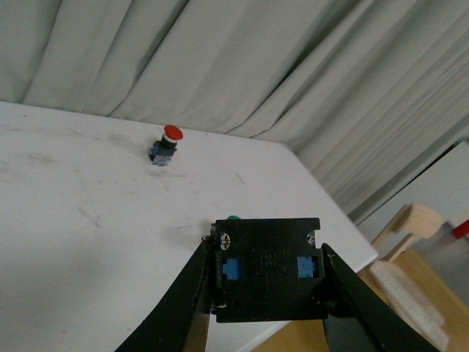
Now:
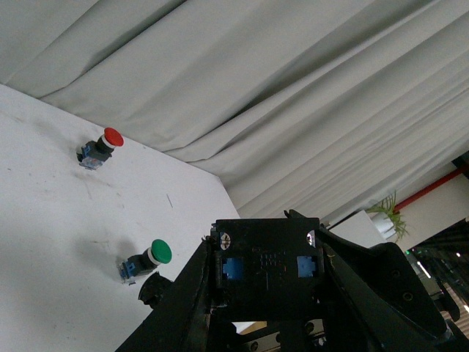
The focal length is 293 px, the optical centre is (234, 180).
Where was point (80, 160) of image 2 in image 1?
[152, 159]
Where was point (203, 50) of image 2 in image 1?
[233, 24]
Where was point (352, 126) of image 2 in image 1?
[423, 49]
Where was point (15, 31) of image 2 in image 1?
[74, 66]
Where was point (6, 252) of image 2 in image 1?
[113, 247]
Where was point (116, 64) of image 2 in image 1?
[158, 66]
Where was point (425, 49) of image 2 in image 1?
out of view
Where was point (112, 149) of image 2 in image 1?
[175, 143]
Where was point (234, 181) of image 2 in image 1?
[302, 144]
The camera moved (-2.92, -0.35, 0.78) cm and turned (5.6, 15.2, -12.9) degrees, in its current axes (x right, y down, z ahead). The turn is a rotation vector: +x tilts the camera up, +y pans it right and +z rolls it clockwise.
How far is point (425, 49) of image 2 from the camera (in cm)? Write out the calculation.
In image 1: out of view, so can't triangulate
Depth ≈ 81.3 cm
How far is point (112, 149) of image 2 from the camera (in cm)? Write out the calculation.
In image 1: (175, 143)
Lens distortion: small
Without the rotation = (175, 143) rotated by (-5.6, -15.2, 12.9) degrees = (97, 147)
Parallax in x = 97 - 112 = -15 px
Pixels from centre = 97 - 234 = -137 px
Depth = (focal length × move right - pixels from centre × move ahead) / parallax = (293 × (-2.92) - (-137) × 0.78) / (-15) = (-855.56 - (-106.86)) / (-15) = -748.7 / (-15) = 49.9 cm
